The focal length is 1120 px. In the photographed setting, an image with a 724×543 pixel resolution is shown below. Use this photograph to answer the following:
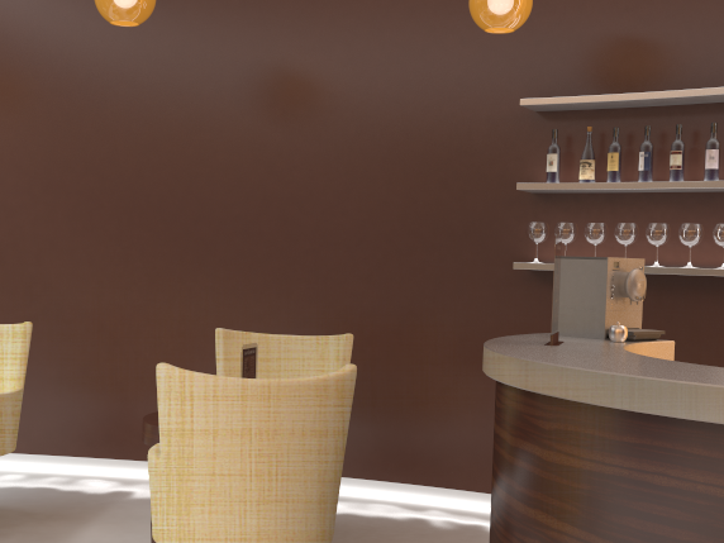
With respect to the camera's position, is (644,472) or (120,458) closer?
(644,472)

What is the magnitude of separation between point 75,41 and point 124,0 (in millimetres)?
1773

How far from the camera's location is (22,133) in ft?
22.9

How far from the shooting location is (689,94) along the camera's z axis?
5574 millimetres

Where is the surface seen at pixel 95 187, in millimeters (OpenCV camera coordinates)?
(-1657, -519, 6931)

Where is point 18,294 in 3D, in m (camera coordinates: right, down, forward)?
(-2.16, 0.14, 6.98)

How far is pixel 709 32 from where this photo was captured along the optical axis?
5.77m

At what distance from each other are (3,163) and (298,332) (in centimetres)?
215

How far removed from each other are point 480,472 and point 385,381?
76 centimetres

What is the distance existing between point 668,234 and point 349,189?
1.87 meters

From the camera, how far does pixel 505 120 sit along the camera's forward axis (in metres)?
6.33

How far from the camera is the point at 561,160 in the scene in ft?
20.3

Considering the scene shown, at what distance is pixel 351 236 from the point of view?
6.64 m

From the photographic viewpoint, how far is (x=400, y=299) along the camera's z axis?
21.5ft

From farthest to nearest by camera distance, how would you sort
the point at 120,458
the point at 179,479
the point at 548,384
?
the point at 120,458
the point at 179,479
the point at 548,384

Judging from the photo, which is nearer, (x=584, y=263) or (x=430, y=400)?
(x=584, y=263)

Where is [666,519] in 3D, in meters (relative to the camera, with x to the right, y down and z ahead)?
(0.83, 0.68, 3.10)

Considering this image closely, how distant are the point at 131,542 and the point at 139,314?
191cm

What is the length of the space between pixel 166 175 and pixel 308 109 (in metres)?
0.97

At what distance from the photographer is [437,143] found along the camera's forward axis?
6.48 meters

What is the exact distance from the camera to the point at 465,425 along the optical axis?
6.41m

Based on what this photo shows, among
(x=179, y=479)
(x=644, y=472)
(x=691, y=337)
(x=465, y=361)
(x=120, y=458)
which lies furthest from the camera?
(x=120, y=458)

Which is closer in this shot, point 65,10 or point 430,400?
point 430,400
